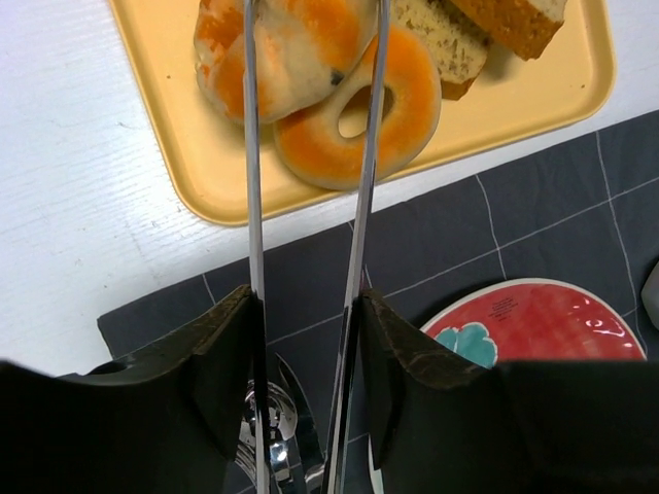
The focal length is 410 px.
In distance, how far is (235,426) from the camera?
0.117 metres

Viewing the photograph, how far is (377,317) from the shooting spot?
0.361ft

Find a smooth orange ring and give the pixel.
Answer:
[355,118]

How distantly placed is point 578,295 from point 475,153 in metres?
0.121

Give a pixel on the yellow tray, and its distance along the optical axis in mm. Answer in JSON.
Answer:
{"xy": [196, 154], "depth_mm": 246}

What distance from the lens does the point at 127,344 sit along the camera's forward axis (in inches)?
9.72

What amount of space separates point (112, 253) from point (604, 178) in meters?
0.346

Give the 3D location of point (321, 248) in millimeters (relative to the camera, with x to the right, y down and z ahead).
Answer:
(0, -2, 264)

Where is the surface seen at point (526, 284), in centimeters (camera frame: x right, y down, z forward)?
(13.6, 2.2, 26.6)

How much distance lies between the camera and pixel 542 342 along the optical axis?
288mm

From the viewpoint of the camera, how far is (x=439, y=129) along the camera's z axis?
0.890ft

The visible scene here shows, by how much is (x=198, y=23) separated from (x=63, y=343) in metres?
0.204

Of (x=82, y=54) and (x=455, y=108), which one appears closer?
(x=82, y=54)

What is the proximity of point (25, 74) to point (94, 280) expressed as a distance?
12.4 cm

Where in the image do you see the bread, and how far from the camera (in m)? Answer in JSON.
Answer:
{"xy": [299, 46], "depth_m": 0.174}

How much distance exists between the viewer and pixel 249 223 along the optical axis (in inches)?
9.98

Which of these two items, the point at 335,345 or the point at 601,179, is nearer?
the point at 335,345

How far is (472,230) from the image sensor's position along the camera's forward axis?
0.282 m

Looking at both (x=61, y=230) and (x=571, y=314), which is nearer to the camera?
(x=61, y=230)

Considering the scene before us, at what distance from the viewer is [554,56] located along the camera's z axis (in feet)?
0.922
